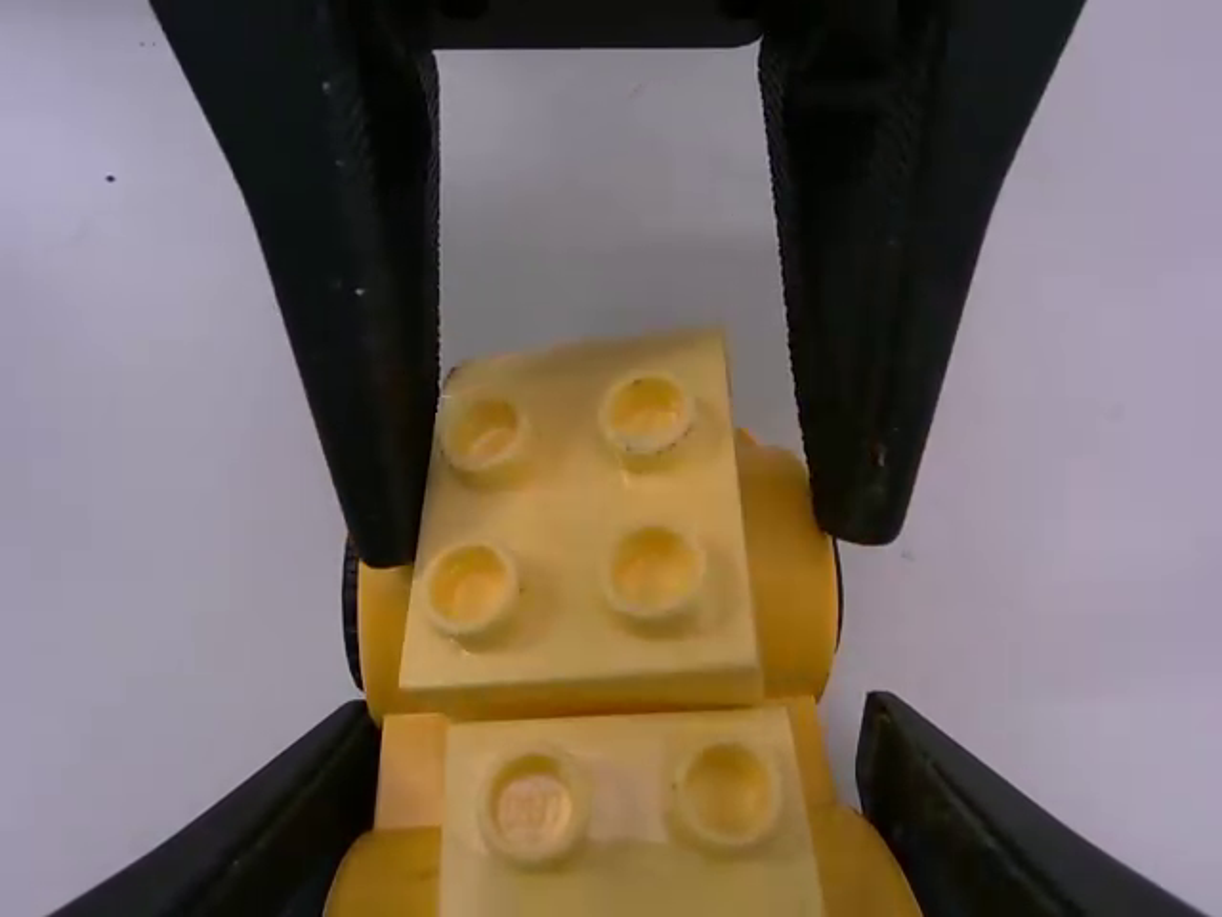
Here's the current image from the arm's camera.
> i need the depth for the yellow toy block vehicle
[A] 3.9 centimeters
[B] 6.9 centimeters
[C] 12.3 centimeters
[B] 6.9 centimeters
